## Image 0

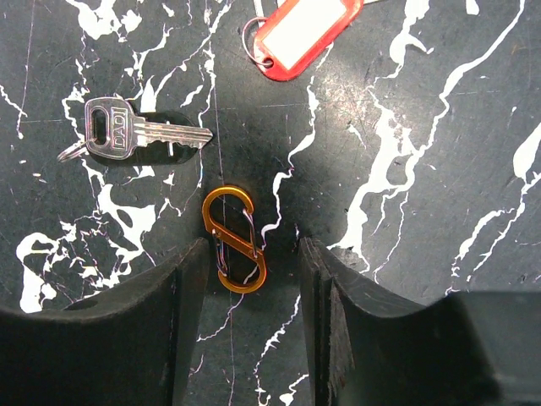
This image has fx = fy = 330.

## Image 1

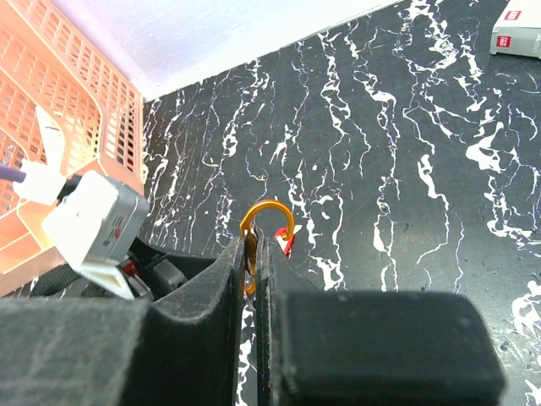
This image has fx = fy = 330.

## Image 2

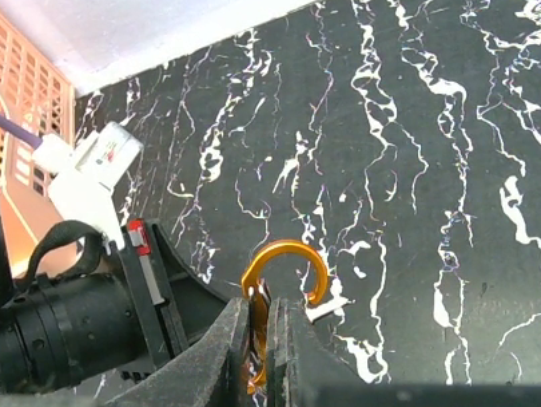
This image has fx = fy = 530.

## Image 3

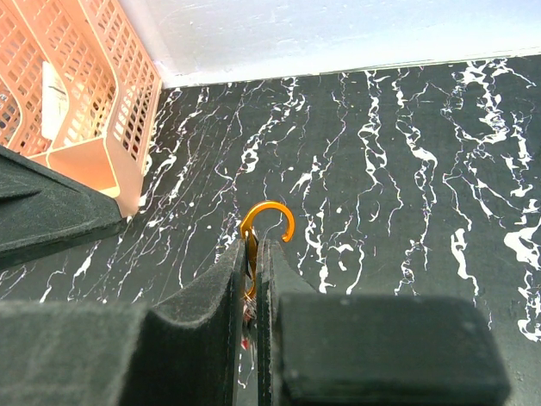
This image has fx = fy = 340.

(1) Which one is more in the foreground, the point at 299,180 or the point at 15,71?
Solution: the point at 299,180
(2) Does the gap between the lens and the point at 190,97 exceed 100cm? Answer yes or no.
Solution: no
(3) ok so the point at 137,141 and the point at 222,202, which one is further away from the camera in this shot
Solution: the point at 137,141
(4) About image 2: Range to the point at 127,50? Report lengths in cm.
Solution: about 66.3cm
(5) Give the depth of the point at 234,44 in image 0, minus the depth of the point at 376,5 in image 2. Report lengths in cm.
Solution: -38.7cm
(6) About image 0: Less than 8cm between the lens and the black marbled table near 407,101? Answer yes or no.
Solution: no
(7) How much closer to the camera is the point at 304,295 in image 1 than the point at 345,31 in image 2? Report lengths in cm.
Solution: 48.1cm
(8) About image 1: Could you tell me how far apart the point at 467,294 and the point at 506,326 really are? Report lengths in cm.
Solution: about 3.3cm
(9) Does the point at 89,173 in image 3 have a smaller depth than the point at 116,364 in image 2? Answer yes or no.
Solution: no
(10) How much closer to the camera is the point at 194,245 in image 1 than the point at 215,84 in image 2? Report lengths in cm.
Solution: 14.0cm
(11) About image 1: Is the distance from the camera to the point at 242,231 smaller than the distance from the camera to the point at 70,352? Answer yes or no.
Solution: no
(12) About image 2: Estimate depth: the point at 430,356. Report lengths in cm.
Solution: about 31.0cm
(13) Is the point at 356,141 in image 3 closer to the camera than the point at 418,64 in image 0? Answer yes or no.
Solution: no
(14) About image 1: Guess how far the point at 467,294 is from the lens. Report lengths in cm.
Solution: about 27.0cm
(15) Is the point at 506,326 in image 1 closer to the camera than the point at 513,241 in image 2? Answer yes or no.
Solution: yes
